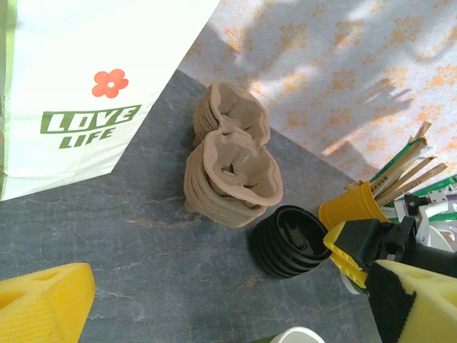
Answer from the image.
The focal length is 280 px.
alignment move for the white paper bag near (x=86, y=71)? Answer in a sentence.
Move 8.8 centimetres to the left and 5.3 centimetres up.

How far does the TCP still need to travel forward to reach the level of the white paper bag? Tell me briefly.
About 11.0 centimetres along the axis.

